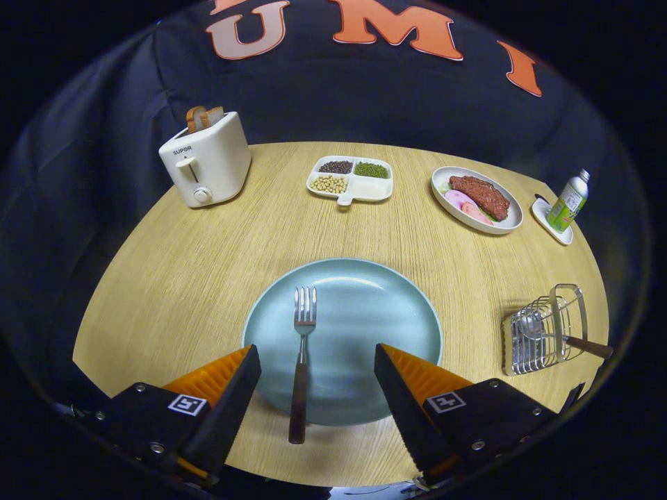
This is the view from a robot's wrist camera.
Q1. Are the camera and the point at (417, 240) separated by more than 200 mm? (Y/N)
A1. Y

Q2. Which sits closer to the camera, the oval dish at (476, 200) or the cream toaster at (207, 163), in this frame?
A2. cream toaster

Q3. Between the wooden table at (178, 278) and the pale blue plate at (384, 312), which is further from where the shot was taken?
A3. wooden table

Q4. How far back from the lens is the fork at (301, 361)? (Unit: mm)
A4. 193

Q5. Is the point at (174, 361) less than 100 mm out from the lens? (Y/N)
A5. N

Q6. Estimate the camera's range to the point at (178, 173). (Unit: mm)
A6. 306

